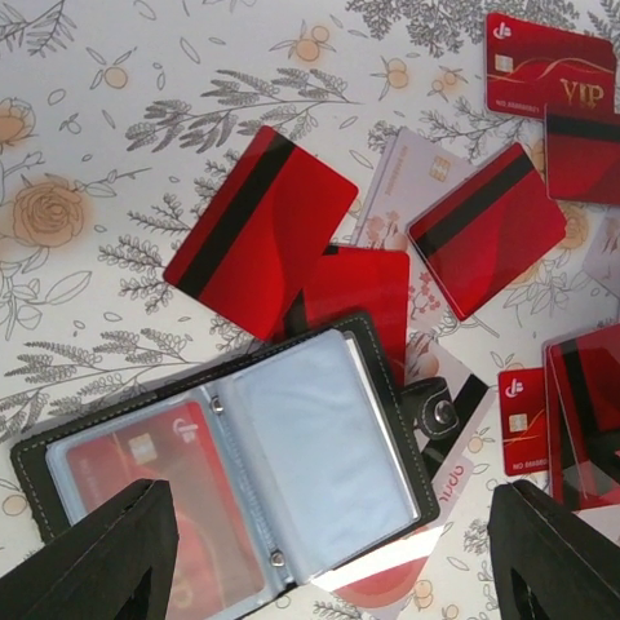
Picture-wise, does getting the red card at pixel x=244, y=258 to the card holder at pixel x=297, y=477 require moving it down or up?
down
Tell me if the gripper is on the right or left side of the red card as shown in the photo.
right
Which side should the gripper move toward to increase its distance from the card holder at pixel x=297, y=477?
right
